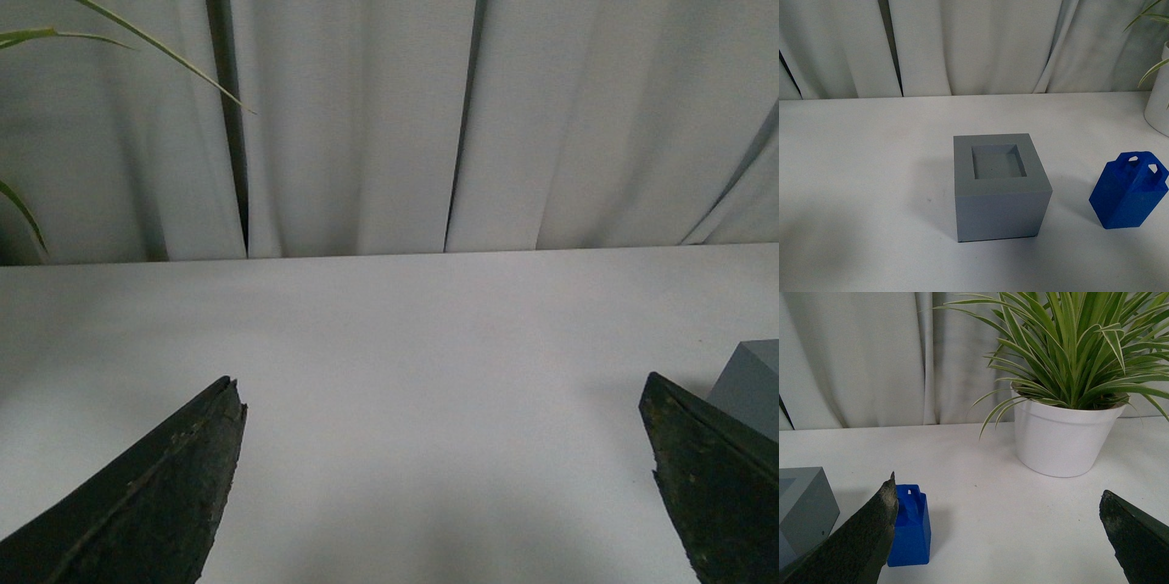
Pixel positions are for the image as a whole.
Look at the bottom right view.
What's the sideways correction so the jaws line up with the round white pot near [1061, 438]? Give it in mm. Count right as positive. +121
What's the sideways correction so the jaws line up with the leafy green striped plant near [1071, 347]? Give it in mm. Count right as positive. +119
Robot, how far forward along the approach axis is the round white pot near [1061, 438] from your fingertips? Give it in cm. 23.7
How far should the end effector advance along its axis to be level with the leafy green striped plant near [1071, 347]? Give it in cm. 26.1
